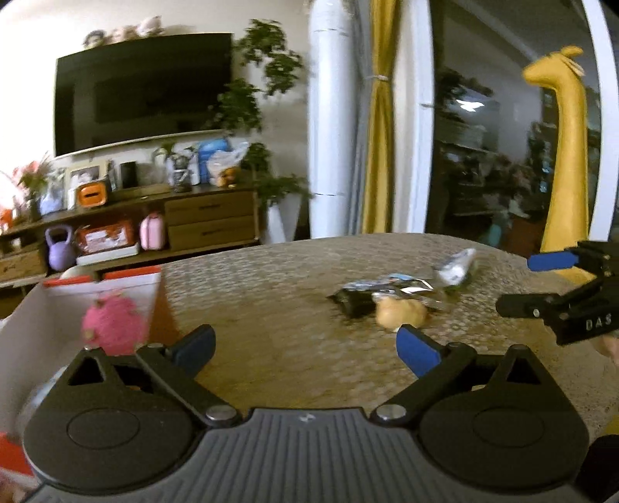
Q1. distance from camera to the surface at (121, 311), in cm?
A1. It's 28.9 cm away.

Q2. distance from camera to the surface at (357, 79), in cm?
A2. It's 147.3 cm away.

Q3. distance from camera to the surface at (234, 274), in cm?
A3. It's 56.2 cm away.

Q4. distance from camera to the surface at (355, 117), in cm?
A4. It's 156.1 cm away.

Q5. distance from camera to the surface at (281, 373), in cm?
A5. It's 32.3 cm away.

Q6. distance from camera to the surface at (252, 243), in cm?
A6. It's 175.5 cm away.

